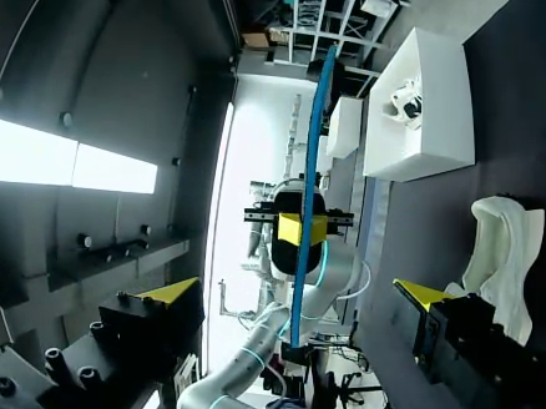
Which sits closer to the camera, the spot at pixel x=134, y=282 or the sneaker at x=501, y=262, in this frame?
the sneaker at x=501, y=262

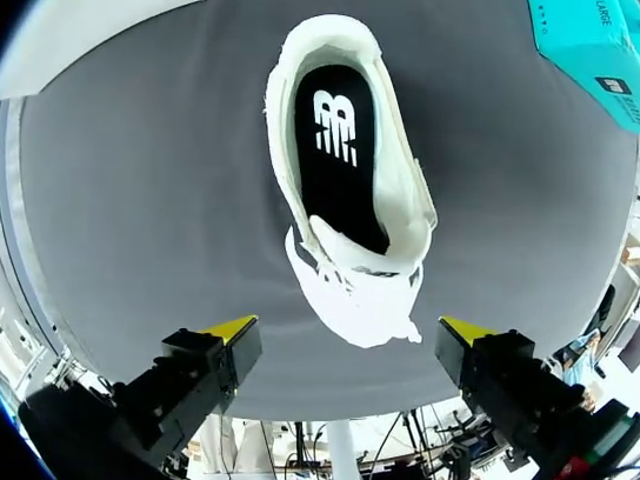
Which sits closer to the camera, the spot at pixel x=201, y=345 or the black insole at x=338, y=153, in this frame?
the spot at pixel x=201, y=345

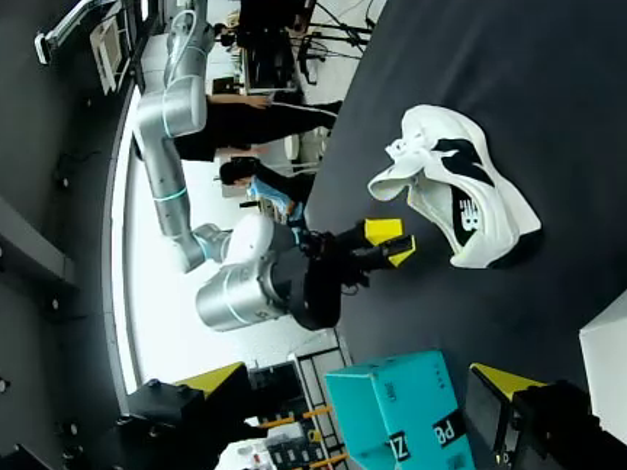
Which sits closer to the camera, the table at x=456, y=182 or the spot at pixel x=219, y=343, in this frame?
the table at x=456, y=182

